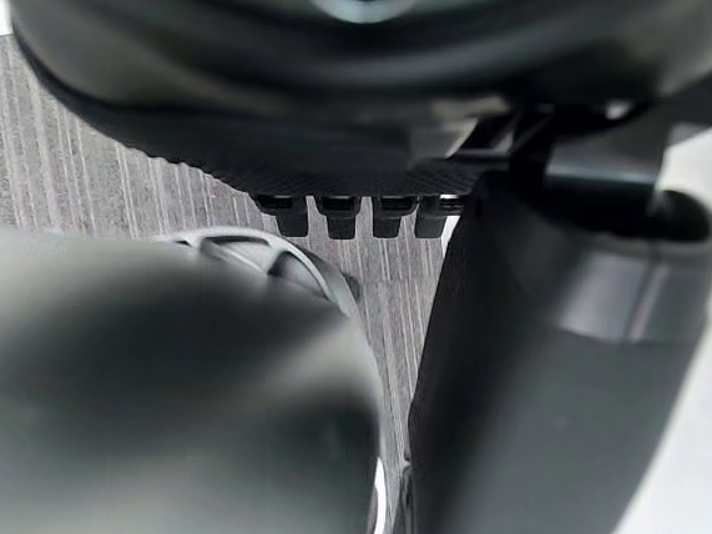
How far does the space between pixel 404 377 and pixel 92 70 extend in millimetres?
596

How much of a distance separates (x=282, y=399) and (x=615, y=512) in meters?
0.057

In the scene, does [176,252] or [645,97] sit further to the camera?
[176,252]

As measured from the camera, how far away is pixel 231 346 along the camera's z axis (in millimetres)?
80

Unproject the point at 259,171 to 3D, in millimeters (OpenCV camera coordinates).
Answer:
(-19, -19, 75)

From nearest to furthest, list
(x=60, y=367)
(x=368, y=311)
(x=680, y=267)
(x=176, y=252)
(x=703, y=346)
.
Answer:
(x=680, y=267) < (x=60, y=367) < (x=176, y=252) < (x=703, y=346) < (x=368, y=311)

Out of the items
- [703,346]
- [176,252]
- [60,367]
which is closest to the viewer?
[60,367]

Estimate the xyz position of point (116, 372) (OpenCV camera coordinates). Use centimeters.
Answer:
(-4.2, 1.8, 6.4)

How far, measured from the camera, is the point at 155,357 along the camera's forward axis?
2.75 inches

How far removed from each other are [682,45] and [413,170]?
3.8 centimetres

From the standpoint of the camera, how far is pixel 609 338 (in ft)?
0.138

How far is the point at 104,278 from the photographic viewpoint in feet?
0.309

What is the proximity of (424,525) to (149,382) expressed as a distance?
5.5 centimetres

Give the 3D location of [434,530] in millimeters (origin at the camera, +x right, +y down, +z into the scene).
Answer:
(14, 46, 61)

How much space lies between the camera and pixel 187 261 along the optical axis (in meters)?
0.107

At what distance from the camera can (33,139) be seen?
0.588 m

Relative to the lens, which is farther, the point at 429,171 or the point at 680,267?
the point at 429,171

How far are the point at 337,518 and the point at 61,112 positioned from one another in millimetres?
749

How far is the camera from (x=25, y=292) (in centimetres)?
9.9

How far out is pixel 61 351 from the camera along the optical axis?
6.7 cm

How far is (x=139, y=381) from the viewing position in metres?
0.063
